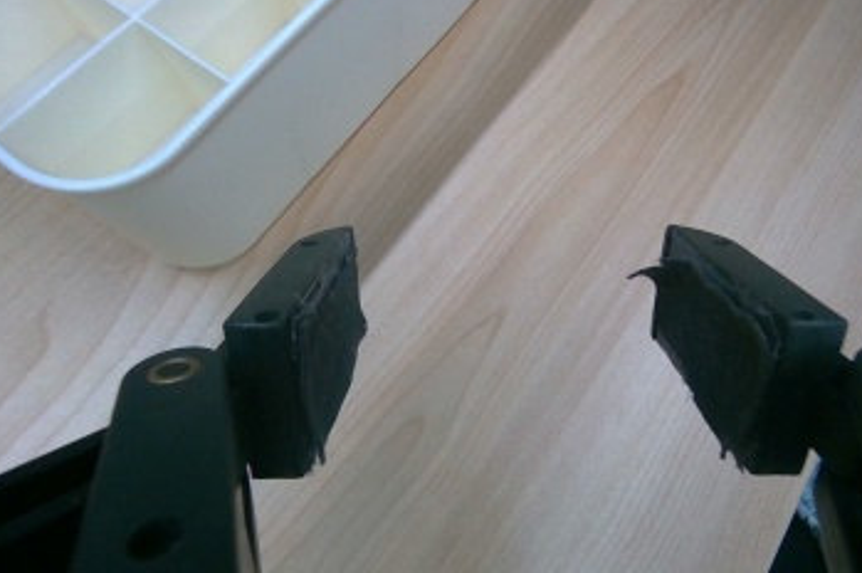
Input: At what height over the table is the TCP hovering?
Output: Approx. 9.4 cm.
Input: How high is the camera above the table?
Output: Approx. 19.4 cm.
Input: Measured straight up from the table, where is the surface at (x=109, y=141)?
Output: Approx. 2.2 cm.
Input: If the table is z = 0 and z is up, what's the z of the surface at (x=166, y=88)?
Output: Approx. 2.4 cm.
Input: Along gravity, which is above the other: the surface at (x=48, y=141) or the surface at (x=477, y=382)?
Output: The surface at (x=48, y=141).
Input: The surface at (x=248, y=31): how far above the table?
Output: Approx. 1.6 cm.
